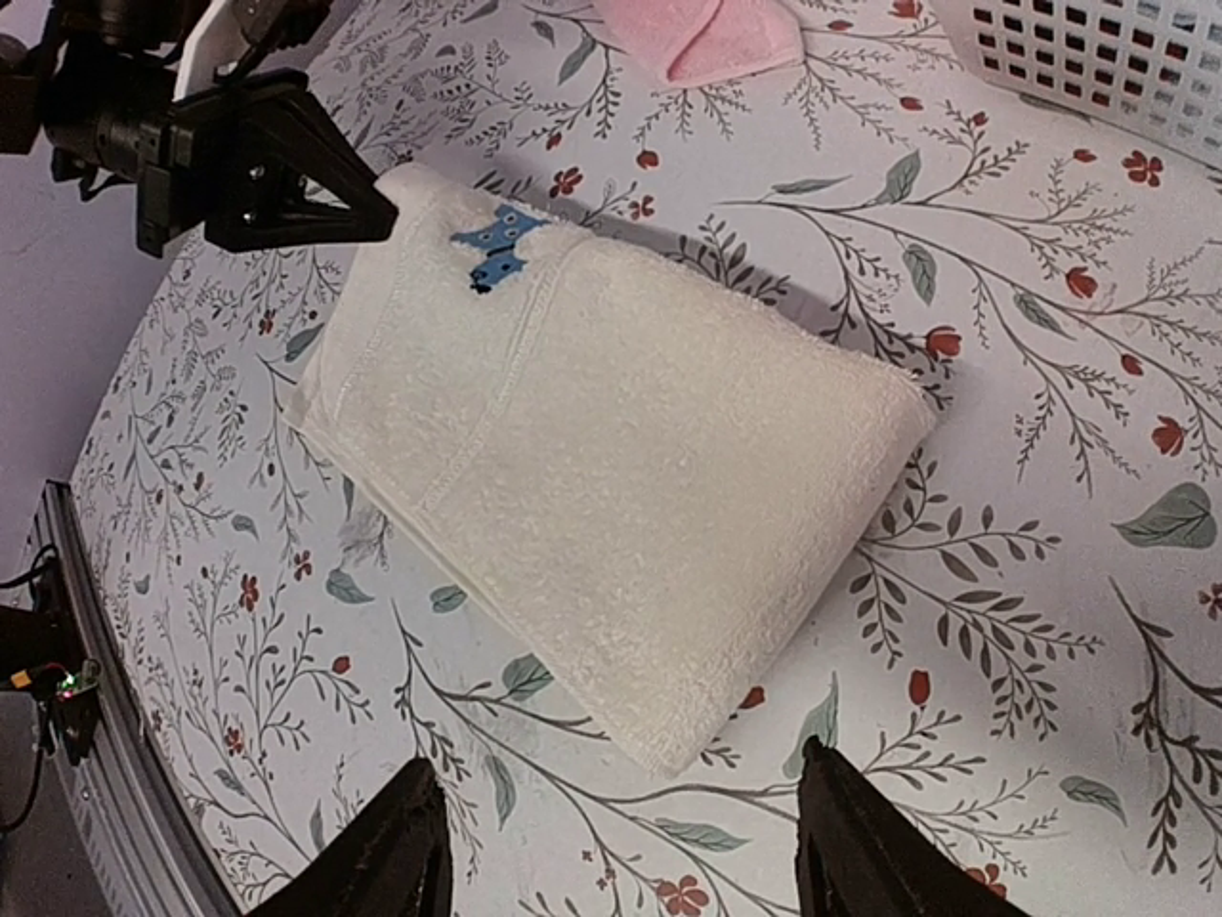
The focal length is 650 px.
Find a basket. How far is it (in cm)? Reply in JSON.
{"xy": [1079, 46], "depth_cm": 13.6}
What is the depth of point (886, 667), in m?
0.163
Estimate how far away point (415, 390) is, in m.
0.247
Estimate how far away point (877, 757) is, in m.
0.157
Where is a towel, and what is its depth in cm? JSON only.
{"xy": [642, 467], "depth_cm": 19.3}
